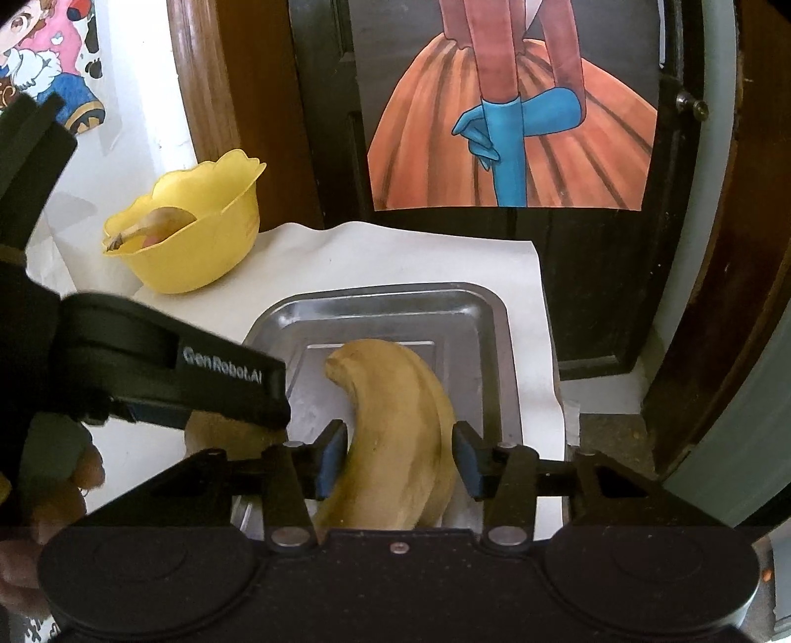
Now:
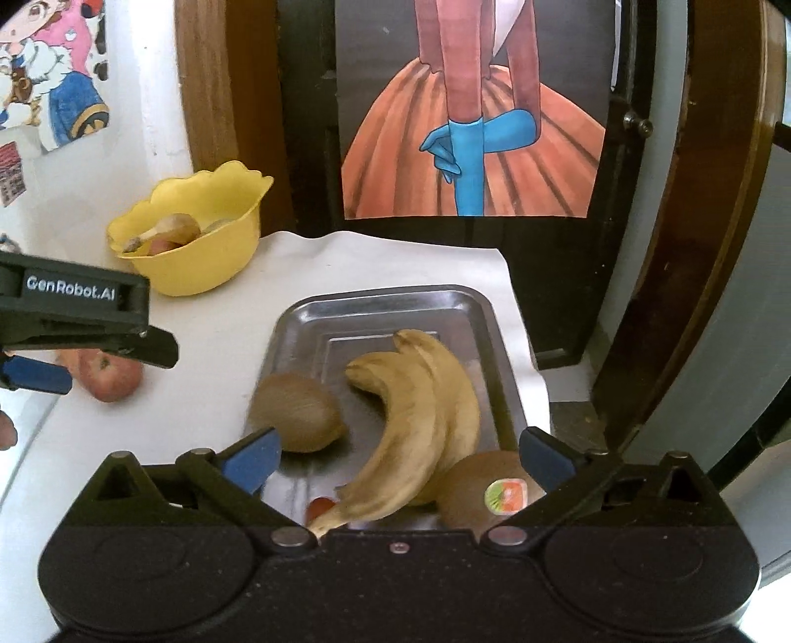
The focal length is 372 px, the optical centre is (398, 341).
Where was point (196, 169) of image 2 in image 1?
[199, 161]
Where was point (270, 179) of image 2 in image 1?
[263, 166]
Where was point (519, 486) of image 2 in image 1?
hidden
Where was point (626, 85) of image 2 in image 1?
[676, 63]
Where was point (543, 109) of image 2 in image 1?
[587, 88]
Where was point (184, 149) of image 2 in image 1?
[188, 140]
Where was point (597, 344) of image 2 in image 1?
[651, 352]
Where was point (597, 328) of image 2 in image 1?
[652, 334]
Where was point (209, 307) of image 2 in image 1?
[199, 307]
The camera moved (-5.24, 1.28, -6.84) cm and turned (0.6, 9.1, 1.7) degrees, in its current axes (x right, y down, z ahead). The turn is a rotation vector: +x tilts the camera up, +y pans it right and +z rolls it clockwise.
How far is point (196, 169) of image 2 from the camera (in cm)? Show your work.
Match in image 1: (199, 161)
Lens distortion: too large to triangulate
Depth ≈ 45.0 cm
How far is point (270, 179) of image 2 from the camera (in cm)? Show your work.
Match in image 1: (263, 166)
Lens distortion: too large to triangulate
Depth ≈ 40.2 cm
